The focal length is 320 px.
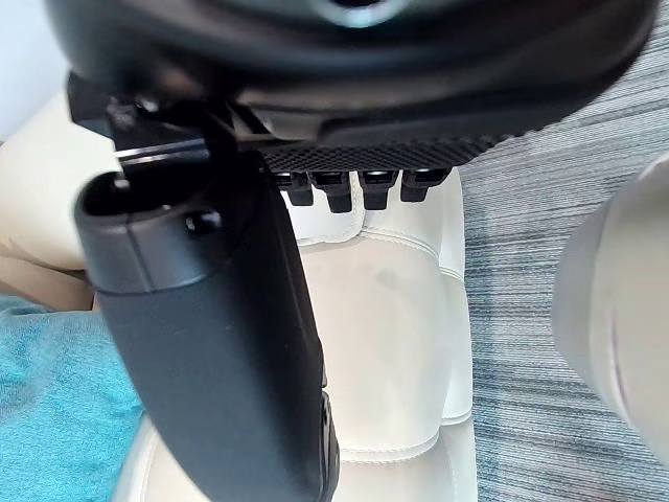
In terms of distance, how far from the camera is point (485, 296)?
23.36 inches

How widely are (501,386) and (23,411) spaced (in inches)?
25.90

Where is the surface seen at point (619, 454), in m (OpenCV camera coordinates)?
(0.414, 0.293, 0.461)

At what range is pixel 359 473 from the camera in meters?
0.264

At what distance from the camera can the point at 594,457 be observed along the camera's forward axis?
1.559 ft

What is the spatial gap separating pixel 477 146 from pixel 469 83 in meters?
0.028

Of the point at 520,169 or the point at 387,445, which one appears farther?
the point at 520,169

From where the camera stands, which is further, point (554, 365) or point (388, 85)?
point (554, 365)

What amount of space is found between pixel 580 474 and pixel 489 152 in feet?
1.890

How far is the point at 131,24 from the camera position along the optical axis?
35mm

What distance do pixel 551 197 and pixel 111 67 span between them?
0.675 metres

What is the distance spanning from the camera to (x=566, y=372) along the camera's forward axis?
513mm

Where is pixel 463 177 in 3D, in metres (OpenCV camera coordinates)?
(0.254, -0.168, 0.658)

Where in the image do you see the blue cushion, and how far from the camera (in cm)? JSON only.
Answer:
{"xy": [51, 407], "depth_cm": 32.2}

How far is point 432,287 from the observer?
32.8 cm

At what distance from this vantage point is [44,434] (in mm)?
316

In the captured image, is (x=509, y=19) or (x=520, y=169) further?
(x=520, y=169)

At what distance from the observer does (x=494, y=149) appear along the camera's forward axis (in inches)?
25.12
